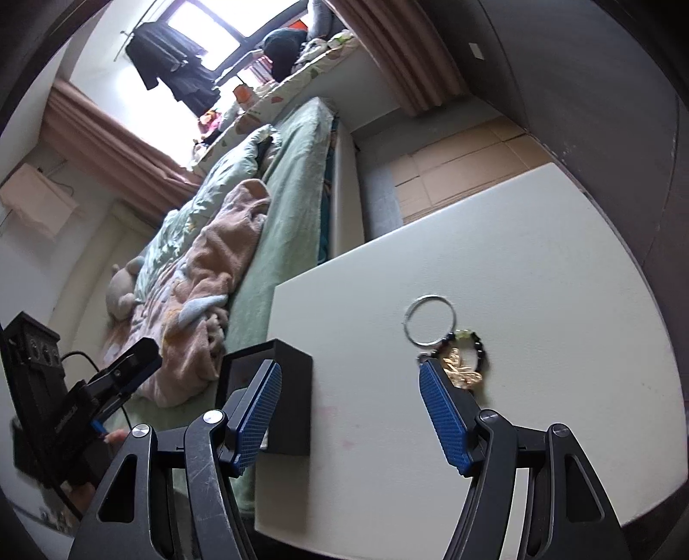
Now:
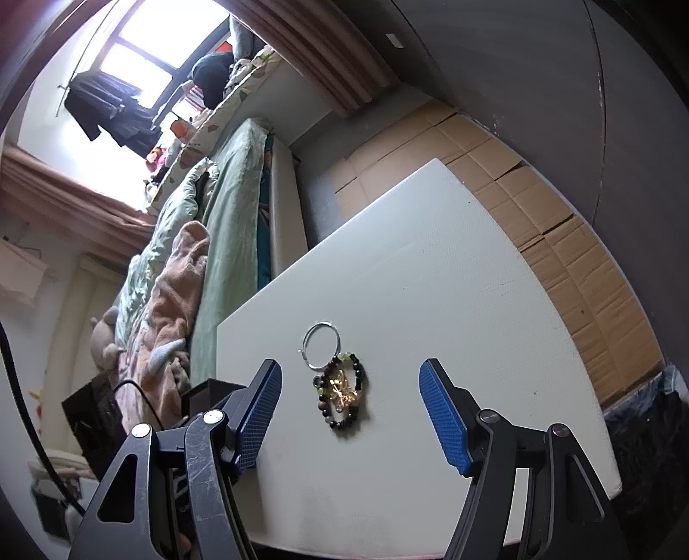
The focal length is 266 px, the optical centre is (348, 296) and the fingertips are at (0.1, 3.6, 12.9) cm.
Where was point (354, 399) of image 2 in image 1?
[475, 382]
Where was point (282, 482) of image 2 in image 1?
[346, 477]
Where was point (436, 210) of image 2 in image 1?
[556, 208]
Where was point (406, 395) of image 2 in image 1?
[531, 381]
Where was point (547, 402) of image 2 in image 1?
[655, 394]
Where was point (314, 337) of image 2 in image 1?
[420, 310]
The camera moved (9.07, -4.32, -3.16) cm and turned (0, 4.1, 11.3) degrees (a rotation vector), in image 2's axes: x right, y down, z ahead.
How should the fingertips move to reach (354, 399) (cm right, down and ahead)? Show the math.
Match in image 1: (475, 382)
Lens distortion: too large to triangulate
Estimated depth ~ 22.0 cm
Right of the camera ~ 0.5 cm
Down from the camera ~ 9.0 cm
From the fingertips = (right, down, depth) - fingertips = (0.5, 9.0, 22.0) - (0.1, 3.6, 12.9) = (0.4, 5.4, 9.1) cm
Between the fingers? no
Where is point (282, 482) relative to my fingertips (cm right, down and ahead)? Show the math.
Match in image 1: (346, 477)
Lens distortion: too large to triangulate
Estimated depth ~ 23.8 cm
Right of the camera ~ -7.4 cm
Down from the camera ~ 20.8 cm
From the fingertips = (right, down, depth) - fingertips = (-7.4, 20.8, 23.8) - (0.1, 3.6, 12.9) = (-7.5, 17.2, 10.9) cm
Between the fingers? no
